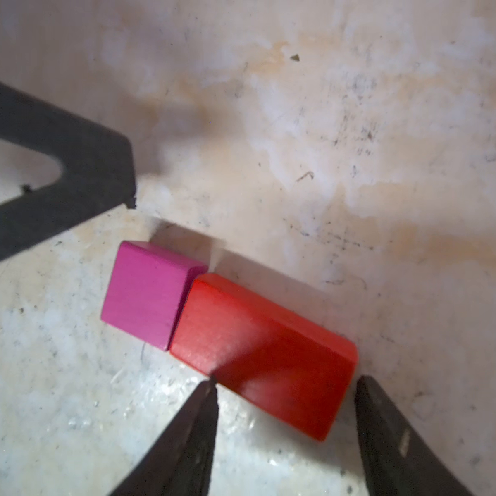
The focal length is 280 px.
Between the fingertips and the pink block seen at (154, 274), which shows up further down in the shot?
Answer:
the fingertips
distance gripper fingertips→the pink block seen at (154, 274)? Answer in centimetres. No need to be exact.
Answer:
6
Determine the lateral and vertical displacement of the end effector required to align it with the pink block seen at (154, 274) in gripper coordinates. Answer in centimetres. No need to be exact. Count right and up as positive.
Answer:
[-5, 3]
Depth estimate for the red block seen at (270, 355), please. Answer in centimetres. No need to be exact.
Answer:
9
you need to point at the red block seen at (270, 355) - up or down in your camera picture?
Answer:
up
